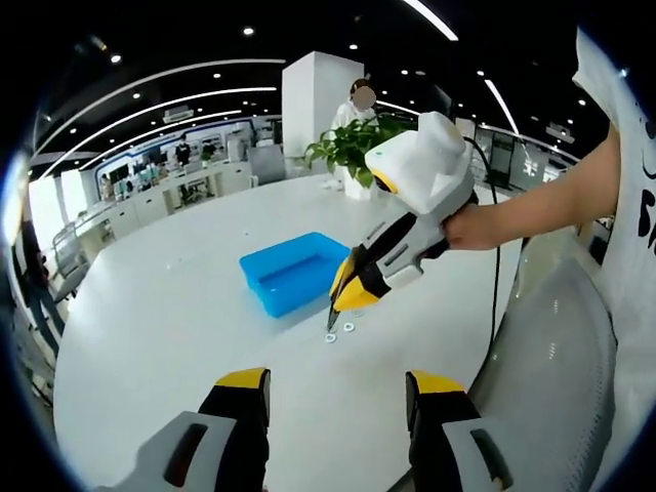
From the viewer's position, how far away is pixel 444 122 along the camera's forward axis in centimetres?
12.1

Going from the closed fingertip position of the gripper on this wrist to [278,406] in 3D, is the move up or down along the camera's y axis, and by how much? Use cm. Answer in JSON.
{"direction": "down", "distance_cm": 9.9}

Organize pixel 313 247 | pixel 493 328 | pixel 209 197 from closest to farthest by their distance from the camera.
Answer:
pixel 493 328 < pixel 313 247 < pixel 209 197

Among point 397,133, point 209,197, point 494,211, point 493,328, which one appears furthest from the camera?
point 209,197

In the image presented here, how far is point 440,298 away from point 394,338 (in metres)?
0.125

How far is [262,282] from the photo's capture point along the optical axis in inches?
14.89

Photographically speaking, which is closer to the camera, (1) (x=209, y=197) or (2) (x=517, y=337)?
(2) (x=517, y=337)

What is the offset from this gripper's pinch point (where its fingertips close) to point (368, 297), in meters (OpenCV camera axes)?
(0.024, -0.028, 0.096)

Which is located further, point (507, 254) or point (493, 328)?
point (507, 254)

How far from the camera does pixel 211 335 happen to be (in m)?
0.278

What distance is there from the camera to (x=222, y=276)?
1.312 ft

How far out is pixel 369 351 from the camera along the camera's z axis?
270 millimetres

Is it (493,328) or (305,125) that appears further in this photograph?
(305,125)

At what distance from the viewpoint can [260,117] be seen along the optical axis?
3.693 m

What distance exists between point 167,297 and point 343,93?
300.1cm

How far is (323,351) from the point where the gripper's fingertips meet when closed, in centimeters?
16.5

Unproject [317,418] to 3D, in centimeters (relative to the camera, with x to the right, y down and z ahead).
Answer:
(-2.5, 16.4, 19.3)

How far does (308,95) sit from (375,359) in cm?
284.4

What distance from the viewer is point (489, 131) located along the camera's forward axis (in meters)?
3.423

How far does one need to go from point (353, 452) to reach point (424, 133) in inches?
11.36

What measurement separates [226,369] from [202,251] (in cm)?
37.0

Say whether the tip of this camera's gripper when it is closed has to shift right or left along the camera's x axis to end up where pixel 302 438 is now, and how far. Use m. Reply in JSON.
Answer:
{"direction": "left", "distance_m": 0.043}

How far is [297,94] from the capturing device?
2.102m

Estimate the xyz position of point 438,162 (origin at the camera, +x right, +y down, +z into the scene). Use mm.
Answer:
(70, -75, 134)

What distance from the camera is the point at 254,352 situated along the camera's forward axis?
26.3cm

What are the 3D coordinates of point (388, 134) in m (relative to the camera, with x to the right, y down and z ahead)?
(0.164, -0.447, 0.635)

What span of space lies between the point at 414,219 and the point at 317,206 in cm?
56.7
